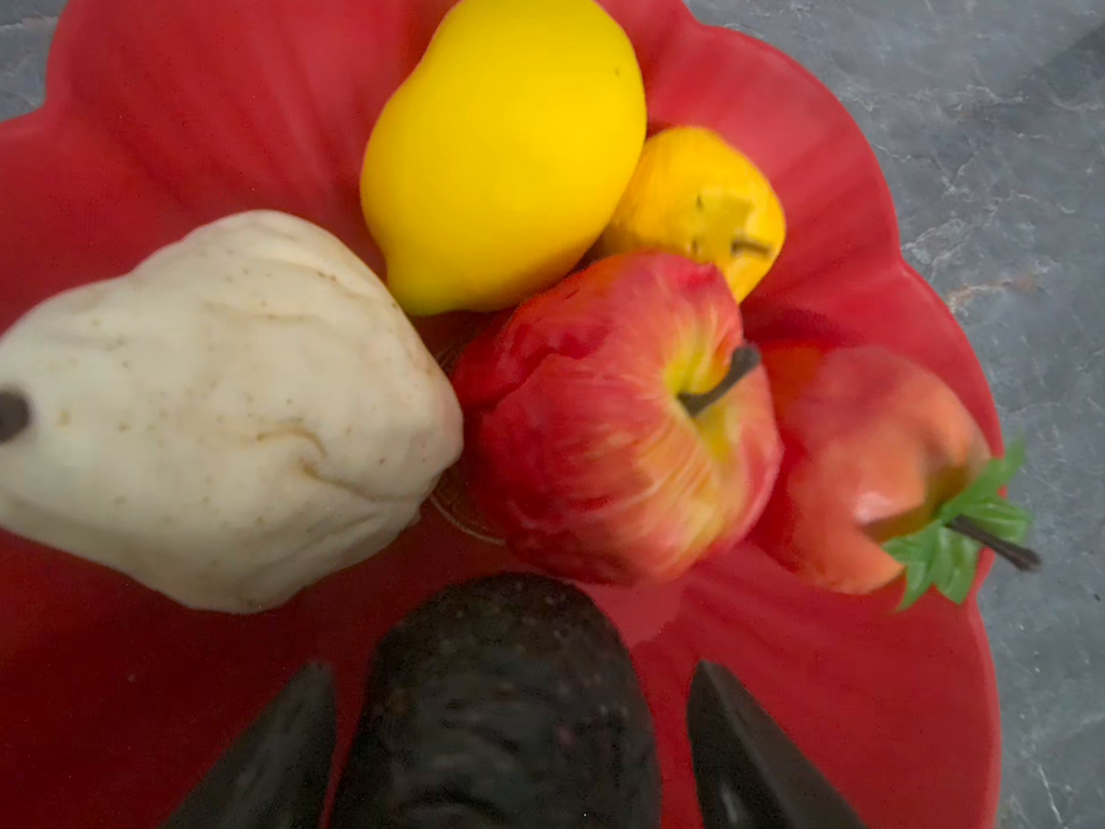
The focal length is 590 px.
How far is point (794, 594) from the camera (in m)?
0.166
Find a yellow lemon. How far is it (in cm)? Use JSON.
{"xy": [505, 143], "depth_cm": 12.4}
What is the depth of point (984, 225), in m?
0.278
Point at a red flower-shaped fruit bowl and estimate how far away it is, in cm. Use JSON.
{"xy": [243, 34], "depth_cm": 13.3}
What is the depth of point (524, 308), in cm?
13.2
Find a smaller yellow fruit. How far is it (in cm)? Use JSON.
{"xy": [697, 205], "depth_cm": 14.7}
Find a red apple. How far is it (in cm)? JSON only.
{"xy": [621, 457], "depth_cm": 10.7}
